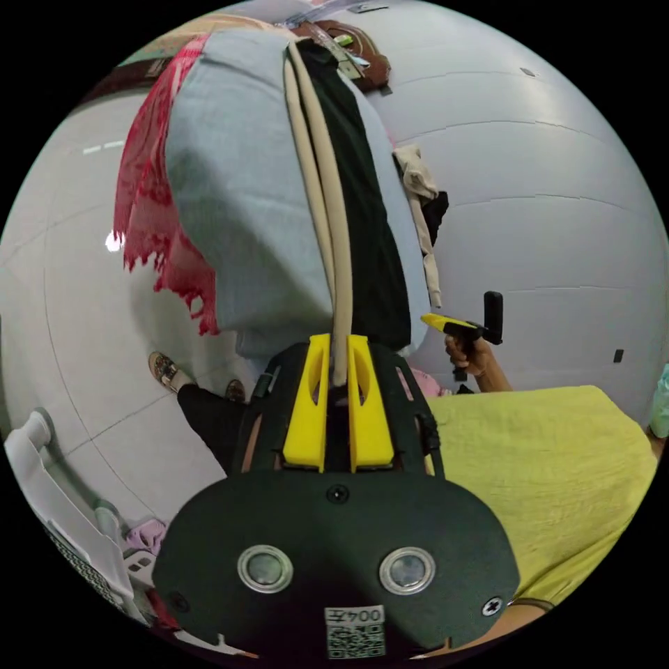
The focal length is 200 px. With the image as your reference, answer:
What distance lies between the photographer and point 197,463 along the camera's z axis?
0.694 m

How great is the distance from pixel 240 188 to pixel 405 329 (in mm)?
377

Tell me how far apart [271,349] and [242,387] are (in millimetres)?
688

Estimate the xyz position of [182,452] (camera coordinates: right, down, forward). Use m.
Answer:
(-0.730, 0.528, 0.649)

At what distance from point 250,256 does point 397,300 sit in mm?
294

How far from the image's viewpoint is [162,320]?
63.3 centimetres

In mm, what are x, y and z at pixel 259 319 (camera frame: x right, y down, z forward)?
(-104, -26, 243)

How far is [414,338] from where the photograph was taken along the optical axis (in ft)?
1.815

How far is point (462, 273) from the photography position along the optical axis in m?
1.081

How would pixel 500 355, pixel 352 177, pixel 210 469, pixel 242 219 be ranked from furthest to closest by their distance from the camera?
pixel 500 355
pixel 210 469
pixel 352 177
pixel 242 219

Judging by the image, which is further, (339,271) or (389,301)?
(389,301)

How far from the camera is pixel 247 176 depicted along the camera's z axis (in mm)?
135

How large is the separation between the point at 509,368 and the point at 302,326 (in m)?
1.515

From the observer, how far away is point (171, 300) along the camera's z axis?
659 millimetres

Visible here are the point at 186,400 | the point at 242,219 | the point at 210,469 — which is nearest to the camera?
the point at 242,219

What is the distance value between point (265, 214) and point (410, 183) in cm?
85.4

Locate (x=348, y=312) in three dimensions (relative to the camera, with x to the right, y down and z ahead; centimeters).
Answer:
(1.1, -3.3, 23.8)

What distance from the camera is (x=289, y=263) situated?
0.182 meters

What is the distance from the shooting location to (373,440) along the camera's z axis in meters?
0.066

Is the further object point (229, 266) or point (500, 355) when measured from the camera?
point (500, 355)

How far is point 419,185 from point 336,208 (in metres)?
0.788

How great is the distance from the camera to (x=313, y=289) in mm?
211

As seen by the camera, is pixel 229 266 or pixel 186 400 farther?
pixel 186 400
